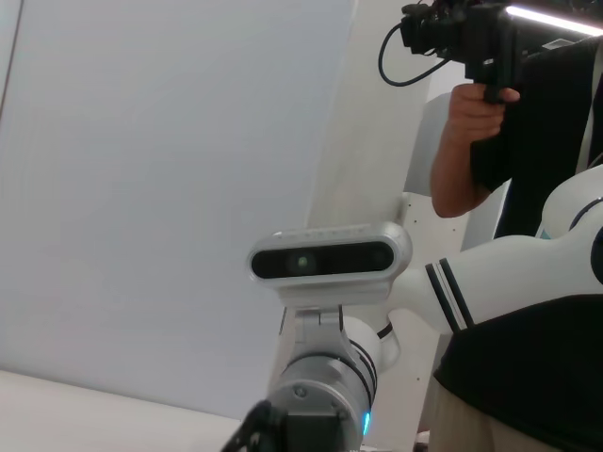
Q: I'd like the distance from the camera to the surface at (518, 370). Use m.
A: 0.790 m
Q: Depth estimate for the surface at (301, 72), please. Use m.
A: 0.675 m
Q: Depth to the surface at (47, 311), please. Use m.
A: 0.686 m
Q: Say how far the surface at (582, 360) is from the surface at (545, 358). Use m.
A: 0.048 m
Q: What's the camera's distance to the surface at (582, 360)? Use m.
A: 0.736 m
Q: Determine the distance from the surface at (518, 370) to the surface at (333, 88). Use m.
A: 0.457 m
Q: Work out how far the surface at (128, 188) is from the surface at (301, 72). Use m.
A: 0.245 m
